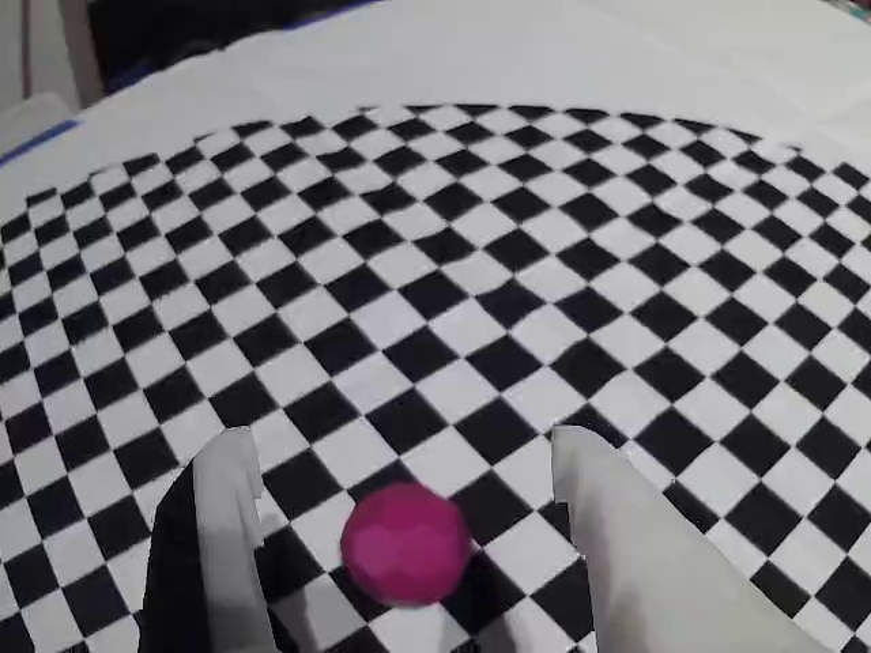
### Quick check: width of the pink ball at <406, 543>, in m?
0.032m

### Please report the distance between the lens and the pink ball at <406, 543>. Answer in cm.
17.7cm

